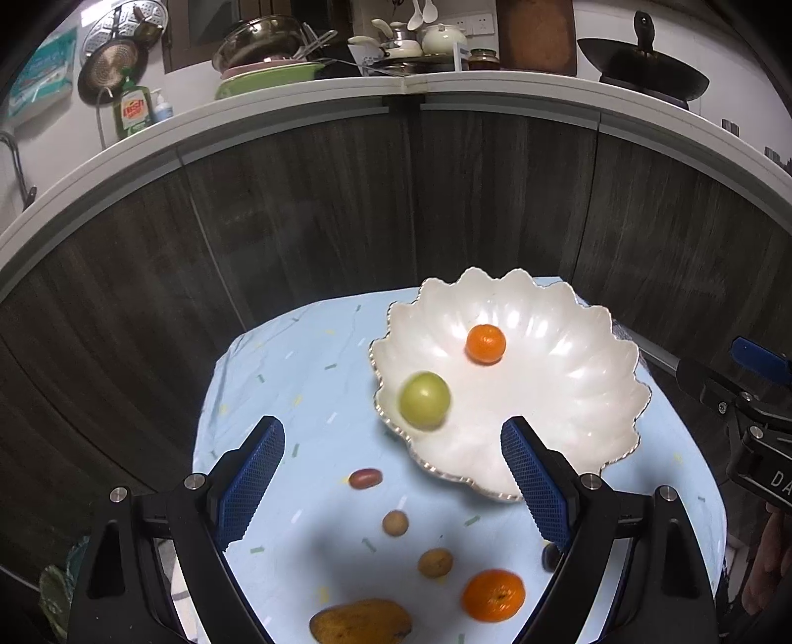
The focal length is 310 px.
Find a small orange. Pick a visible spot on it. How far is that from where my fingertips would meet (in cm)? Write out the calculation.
Where the fingertips would meet: at (391, 416), depth ≈ 13.1 cm
Small orange: at (486, 343), depth ≈ 32.1 cm
Forward = object depth − fingertip depth = 32.1 − 13.1 = 19.0 cm
Right of the fingertips ≈ 10.4 cm
Down from the fingertips ≈ -2.8 cm
Distance = √(forward² + right² + down²) = √(19.0² + 10.4² + (-2.8)²) = 21.8 cm
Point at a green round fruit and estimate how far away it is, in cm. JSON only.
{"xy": [424, 400], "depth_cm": 25.1}
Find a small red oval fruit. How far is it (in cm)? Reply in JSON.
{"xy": [365, 478], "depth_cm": 24.9}
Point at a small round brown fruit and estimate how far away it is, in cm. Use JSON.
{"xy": [395, 523], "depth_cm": 21.2}
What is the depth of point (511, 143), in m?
0.403
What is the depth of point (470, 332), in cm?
33.4
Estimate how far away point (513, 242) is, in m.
0.521
